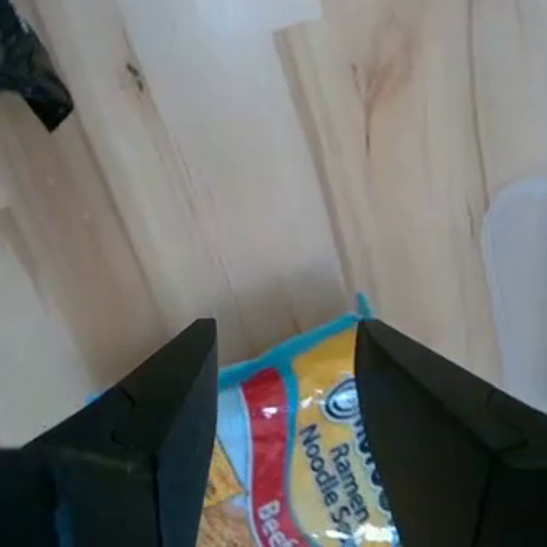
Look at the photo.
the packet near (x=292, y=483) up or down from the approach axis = down
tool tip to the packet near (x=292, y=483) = 4.8 in
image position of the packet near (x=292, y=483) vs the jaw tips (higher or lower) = lower
